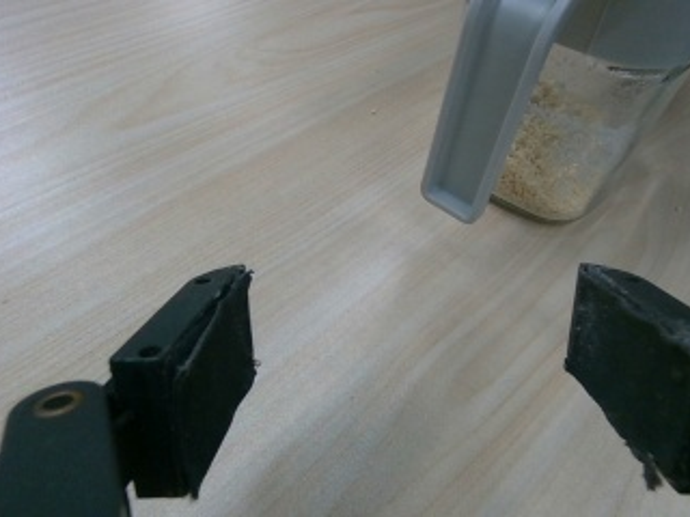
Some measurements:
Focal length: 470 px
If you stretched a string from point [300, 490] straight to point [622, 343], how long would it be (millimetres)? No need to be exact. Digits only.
86
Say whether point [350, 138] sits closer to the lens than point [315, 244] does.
no
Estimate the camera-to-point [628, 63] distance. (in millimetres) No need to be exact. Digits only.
125
